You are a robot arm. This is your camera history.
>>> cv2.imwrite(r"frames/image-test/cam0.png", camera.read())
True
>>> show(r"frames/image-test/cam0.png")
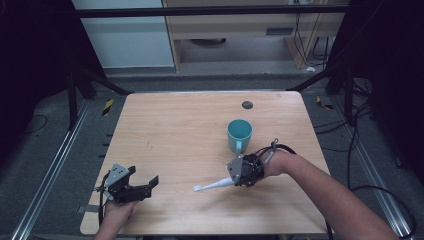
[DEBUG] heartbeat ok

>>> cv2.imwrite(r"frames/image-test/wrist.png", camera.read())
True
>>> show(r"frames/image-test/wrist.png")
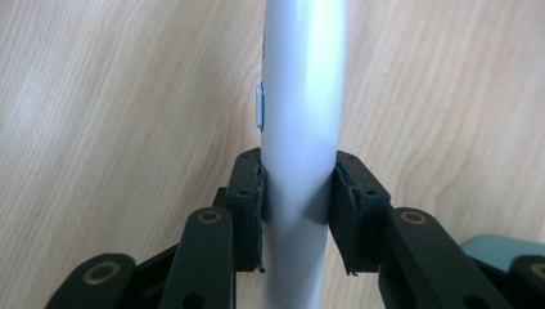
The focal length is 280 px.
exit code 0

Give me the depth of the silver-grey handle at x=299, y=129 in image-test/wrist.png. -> About 3.1 inches.
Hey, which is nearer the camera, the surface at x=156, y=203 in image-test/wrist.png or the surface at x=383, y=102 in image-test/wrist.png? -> The surface at x=156, y=203 in image-test/wrist.png.
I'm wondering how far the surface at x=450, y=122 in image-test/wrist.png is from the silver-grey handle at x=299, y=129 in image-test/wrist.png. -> About 5.5 inches.
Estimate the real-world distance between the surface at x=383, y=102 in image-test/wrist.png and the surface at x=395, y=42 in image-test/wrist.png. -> About 1.4 inches.
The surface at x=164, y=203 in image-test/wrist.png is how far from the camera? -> About 5.4 inches.
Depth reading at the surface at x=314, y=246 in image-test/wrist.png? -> About 3.6 inches.
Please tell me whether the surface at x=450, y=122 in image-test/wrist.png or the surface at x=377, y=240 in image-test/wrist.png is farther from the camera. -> The surface at x=450, y=122 in image-test/wrist.png.
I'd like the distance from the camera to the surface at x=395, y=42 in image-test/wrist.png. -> About 6.4 inches.
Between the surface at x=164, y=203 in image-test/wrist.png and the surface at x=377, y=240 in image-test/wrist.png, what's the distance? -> About 4.0 inches.
